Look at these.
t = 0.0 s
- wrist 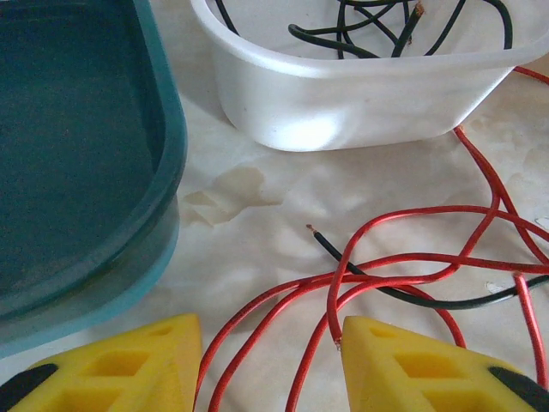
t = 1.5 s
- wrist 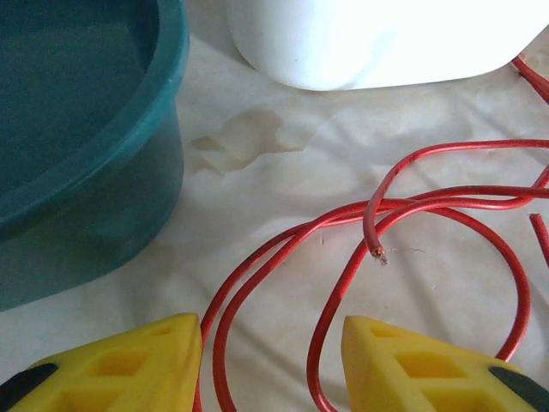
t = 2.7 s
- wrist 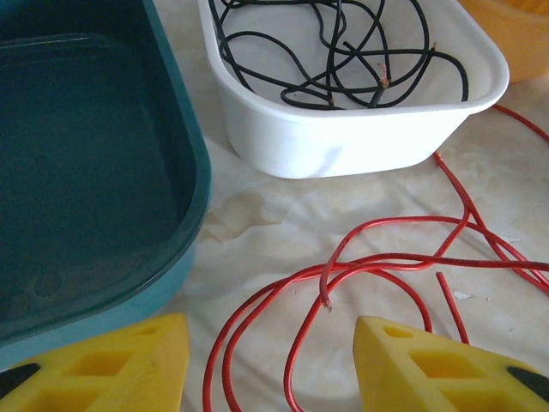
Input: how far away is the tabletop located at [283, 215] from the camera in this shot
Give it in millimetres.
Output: around 194 millimetres
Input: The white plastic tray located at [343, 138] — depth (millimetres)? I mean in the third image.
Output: around 164 millimetres
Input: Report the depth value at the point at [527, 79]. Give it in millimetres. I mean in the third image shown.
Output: around 281 millimetres
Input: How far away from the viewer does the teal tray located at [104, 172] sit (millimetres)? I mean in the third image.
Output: around 193 millimetres
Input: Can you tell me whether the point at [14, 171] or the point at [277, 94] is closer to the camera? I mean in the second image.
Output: the point at [14, 171]
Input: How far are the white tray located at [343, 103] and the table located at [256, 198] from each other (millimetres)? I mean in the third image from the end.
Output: around 58 millimetres
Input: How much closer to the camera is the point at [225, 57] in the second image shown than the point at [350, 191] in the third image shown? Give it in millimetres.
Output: 48 millimetres
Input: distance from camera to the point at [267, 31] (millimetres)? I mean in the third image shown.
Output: around 284 millimetres
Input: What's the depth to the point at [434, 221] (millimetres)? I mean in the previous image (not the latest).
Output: around 128 millimetres
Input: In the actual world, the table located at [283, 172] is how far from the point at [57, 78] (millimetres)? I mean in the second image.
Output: around 107 millimetres
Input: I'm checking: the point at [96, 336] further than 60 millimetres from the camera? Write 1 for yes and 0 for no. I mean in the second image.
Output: 1
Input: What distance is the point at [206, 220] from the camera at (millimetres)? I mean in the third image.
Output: around 187 millimetres
